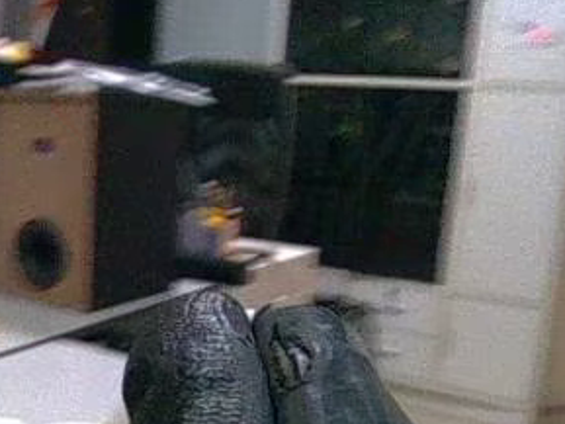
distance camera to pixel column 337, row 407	0.071 meters
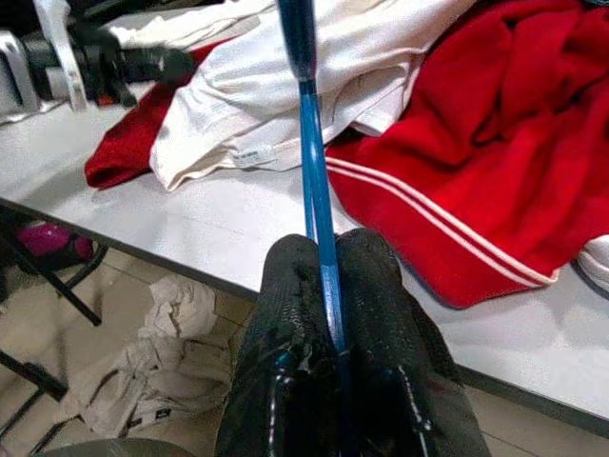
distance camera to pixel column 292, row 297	0.067 meters
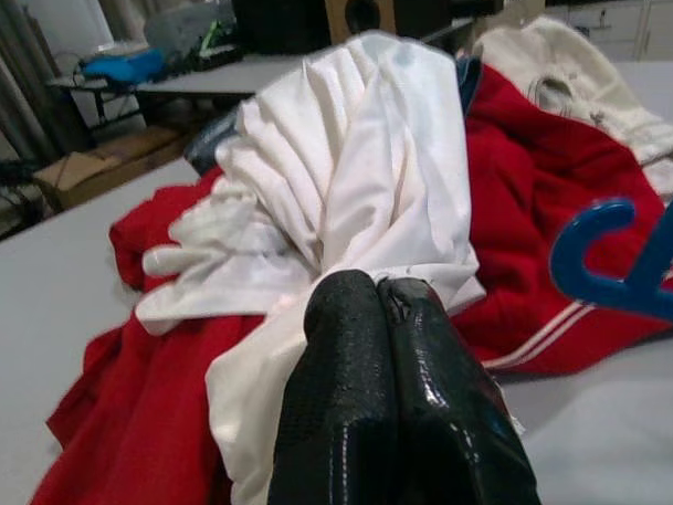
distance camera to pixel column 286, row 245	0.254 meters
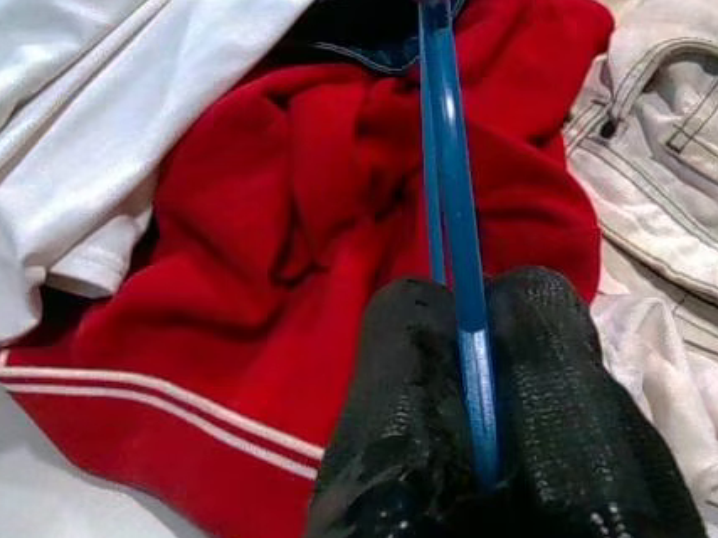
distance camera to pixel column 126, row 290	0.252 meters
